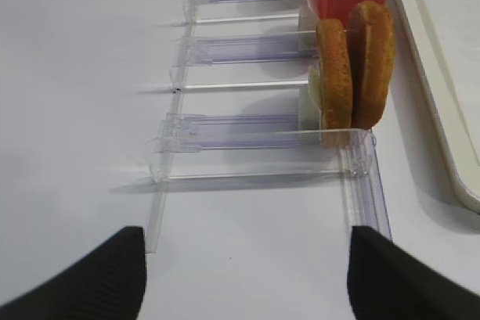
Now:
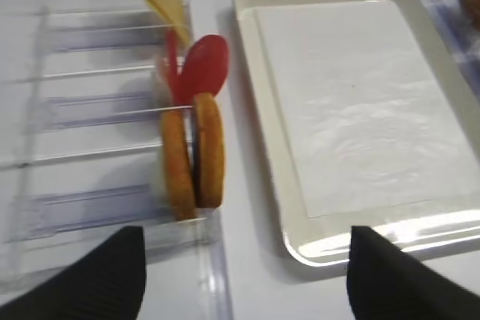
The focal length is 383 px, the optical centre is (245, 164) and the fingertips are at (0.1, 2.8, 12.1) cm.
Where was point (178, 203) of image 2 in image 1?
[334, 104]
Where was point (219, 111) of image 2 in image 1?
[387, 10]
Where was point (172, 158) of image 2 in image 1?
[331, 53]
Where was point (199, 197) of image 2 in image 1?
[357, 105]
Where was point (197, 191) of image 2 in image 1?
[357, 94]
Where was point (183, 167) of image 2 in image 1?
[344, 62]
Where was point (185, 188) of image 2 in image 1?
[345, 87]
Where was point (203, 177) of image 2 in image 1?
[367, 75]
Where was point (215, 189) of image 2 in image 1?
[379, 94]
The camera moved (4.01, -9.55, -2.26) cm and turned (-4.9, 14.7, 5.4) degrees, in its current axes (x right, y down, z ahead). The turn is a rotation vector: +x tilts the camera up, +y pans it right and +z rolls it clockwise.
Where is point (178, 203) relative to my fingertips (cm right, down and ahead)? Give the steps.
In image 1: (334, 104)
Lens distortion: small
Without the rotation = (334, 104) rotated by (4.9, -14.7, -5.4) degrees = (227, 68)
Parallax in y = 68 − 203 = -135 px
Pixels from centre = 68 − 164 = -96 px
Depth = (focal length × move down − pixels from centre × move ahead) / parallax = (383 × (-9.55) − (-96) × (-2.26)) / (-135) = (-3657.65 − 216.96) / (-135) = -3874.61 / (-135) = 28.7 cm
Right of the camera = (x − centre x) × depth / focal length = (178 − 245) × 28.7 / 383 = -5.0 cm
Down from the camera = (y − centre y) × depth / focal length = (203 − 164) × 28.7 / 383 = 2.9 cm
Offset = (right, down, depth) − fingertips = (-5.0, 2.9, 28.7) − (0.1, 2.8, 12.1) = (-5.1, 0.1, 16.6) cm
Between the fingers? no
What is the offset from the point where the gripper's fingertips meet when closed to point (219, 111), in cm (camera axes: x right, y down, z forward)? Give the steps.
In image 1: (387, 10)
Lens distortion: small
Without the rotation = (387, 10) rotated by (4.9, -14.7, -5.4) degrees = (270, -28)
Parallax in y = -28 − 111 = -139 px
Pixels from centre = -28 − 164 = -192 px
Depth = (focal length × move down − pixels from centre × move ahead) / parallax = (383 × (-9.55) − (-192) × (-2.26)) / (-139) = (-3657.65 − 433.92) / (-139) = -4091.57 / (-139) = 29.4 cm
Right of the camera = (x − centre x) × depth / focal length = (219 − 245) × 29.4 / 383 = -2.0 cm
Down from the camera = (y − centre y) × depth / focal length = (111 − 164) × 29.4 / 383 = -4.1 cm
Offset = (right, down, depth) − fingertips = (-2.0, -4.1, 29.4) − (0.1, 2.8, 12.1) = (-2.1, -6.9, 17.3) cm
Between the fingers? no
